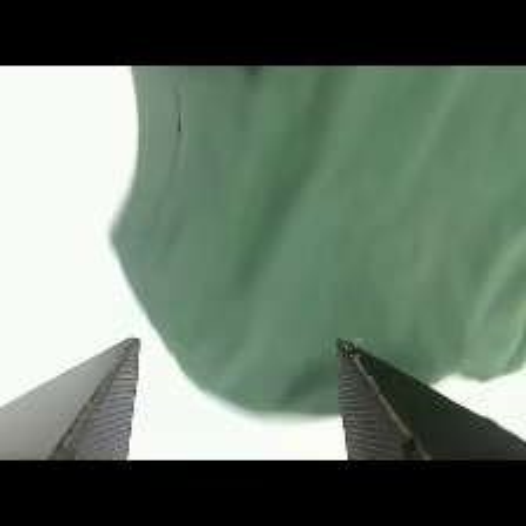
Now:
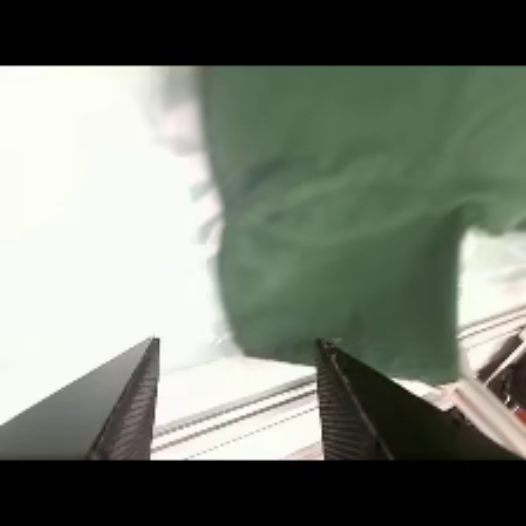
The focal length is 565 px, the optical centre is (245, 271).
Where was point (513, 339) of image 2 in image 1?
out of view
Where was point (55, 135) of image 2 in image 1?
[91, 337]
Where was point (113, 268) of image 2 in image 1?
[144, 397]
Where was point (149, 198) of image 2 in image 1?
[151, 358]
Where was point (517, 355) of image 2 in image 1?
out of view
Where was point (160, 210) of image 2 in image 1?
[161, 362]
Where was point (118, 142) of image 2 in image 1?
[124, 334]
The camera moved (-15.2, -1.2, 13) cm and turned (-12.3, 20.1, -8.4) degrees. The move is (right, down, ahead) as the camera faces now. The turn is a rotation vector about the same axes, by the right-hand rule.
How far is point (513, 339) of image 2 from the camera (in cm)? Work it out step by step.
Match in image 1: out of view, so can't triangulate
Depth ≈ 63.1 cm
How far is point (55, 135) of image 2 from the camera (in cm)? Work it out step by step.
Match in image 1: (91, 337)
Lens distortion: small
Without the rotation = (91, 337) rotated by (12.3, -20.1, 8.4) degrees = (-157, 171)
Parallax in x = -157 - 55 = -212 px
Pixels from centre = -157 - 245 = -402 px
Depth = (focal length · move right - pixels from centre · move ahead) / parallax = (565 · (-15.2) - (-402) · 13) / (-212) = (-8588 - (-5226)) / (-212) = -3362 / (-212) = 15.9 cm
